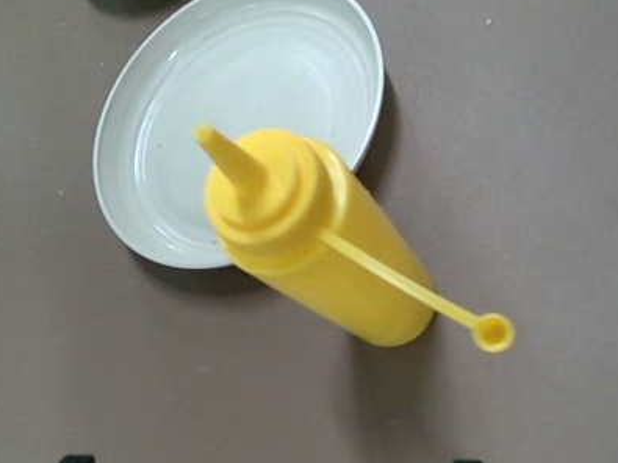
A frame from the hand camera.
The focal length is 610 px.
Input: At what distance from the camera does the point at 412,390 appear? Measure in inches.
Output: 11.3
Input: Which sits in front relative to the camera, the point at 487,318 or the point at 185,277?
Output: point at 487,318
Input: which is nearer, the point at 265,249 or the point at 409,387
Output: point at 265,249
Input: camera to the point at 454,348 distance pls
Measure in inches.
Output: 11.3
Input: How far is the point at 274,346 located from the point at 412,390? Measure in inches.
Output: 3.1
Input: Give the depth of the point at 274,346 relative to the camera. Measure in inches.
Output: 12.8
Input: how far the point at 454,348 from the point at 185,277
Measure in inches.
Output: 6.6
